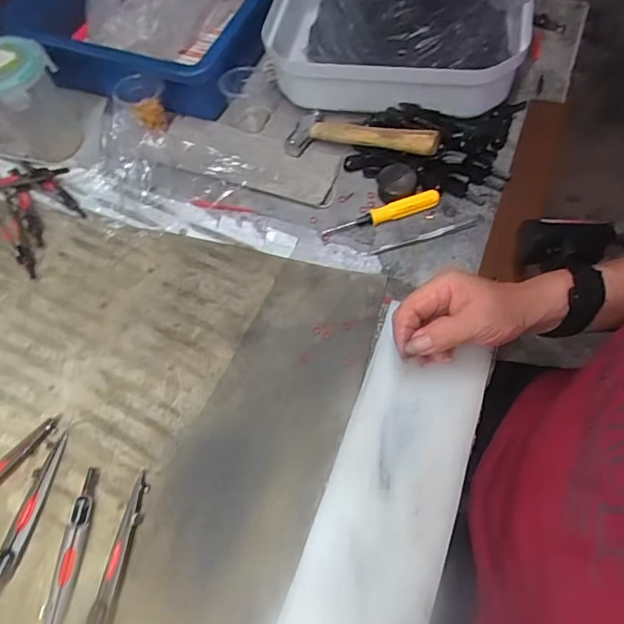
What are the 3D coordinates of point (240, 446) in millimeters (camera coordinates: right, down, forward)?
(-58, 109, 392)

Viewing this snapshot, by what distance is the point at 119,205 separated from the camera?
1.736ft

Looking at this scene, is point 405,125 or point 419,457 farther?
point 405,125

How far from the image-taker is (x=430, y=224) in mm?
476

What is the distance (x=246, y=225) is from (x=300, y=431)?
0.221 meters

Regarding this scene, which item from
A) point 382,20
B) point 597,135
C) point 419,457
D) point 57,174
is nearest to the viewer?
point 419,457

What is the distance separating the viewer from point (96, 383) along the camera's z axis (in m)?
0.433

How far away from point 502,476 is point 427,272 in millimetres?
190

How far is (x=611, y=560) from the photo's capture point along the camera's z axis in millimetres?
226

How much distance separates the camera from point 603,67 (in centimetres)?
141.0

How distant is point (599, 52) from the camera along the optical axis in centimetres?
142.9

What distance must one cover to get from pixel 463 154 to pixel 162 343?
343 millimetres

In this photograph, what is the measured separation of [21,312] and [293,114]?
1.156 ft

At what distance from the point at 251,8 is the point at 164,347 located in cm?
38.2

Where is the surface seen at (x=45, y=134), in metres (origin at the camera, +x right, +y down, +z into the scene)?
(-0.307, -0.204, 0.581)

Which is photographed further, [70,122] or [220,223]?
[70,122]

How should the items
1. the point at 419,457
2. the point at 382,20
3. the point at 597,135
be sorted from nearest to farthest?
1. the point at 419,457
2. the point at 382,20
3. the point at 597,135

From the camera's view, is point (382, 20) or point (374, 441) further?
point (382, 20)

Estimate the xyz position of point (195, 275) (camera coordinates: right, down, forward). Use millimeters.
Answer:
(-112, -35, 477)

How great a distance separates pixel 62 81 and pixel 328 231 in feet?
1.361

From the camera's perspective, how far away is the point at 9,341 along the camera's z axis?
468 millimetres

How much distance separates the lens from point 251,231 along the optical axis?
49.7cm

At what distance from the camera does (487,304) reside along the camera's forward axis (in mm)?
347
